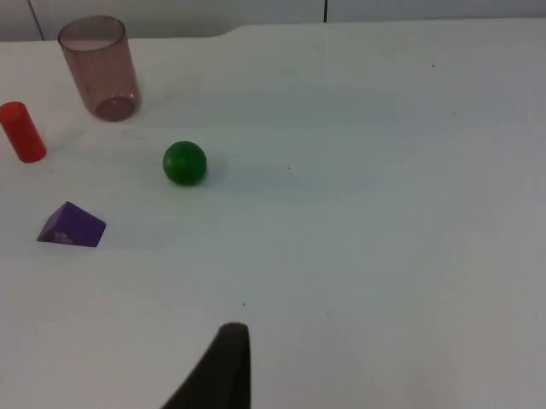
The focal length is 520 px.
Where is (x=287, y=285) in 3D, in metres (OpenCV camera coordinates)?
(0.013, 0.058, 0.451)

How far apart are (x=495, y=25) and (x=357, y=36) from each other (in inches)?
7.47

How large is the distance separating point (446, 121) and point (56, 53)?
51.0 centimetres

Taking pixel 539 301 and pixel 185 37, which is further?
pixel 185 37

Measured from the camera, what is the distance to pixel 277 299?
0.442 metres

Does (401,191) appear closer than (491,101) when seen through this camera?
Yes

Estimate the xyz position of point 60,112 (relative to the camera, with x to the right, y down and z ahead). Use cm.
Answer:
(-25.0, -12.6, 61.9)

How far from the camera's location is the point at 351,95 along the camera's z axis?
24.63 inches

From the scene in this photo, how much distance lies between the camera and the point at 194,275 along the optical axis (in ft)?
1.512

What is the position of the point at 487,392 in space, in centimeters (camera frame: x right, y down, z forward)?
(15.8, 12.8, 38.6)

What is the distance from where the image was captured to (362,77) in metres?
0.650

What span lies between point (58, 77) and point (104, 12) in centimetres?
13.4

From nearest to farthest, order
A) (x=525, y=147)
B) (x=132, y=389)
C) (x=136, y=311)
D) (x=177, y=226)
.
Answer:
1. (x=132, y=389)
2. (x=136, y=311)
3. (x=177, y=226)
4. (x=525, y=147)

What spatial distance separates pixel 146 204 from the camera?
1.703 feet

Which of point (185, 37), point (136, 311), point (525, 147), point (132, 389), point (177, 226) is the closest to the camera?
point (132, 389)

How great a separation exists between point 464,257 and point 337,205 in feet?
0.412

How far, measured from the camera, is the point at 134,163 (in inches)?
22.02

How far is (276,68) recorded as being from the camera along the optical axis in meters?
0.667

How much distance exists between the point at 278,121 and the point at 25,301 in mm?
322

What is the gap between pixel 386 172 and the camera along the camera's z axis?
53.9cm

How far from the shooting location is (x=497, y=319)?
1.393 feet

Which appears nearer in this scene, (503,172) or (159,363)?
(159,363)

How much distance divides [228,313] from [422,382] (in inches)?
6.35
